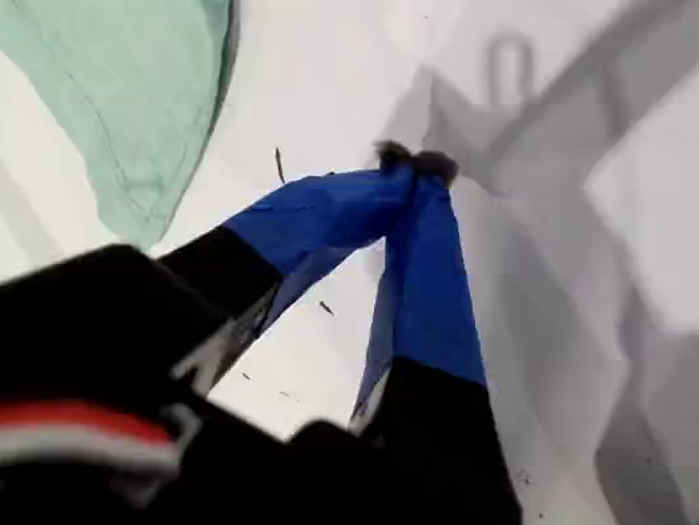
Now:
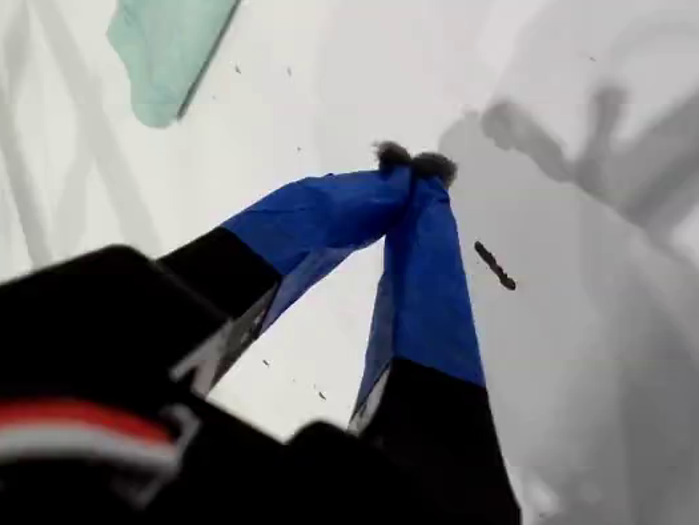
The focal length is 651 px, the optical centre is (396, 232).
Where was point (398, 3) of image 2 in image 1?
out of view
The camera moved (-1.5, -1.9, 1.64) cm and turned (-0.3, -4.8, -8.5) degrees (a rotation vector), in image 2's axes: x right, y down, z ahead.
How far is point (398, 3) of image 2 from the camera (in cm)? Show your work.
Match in image 1: out of view, so can't triangulate
Depth by eye ≈ 21.3 cm
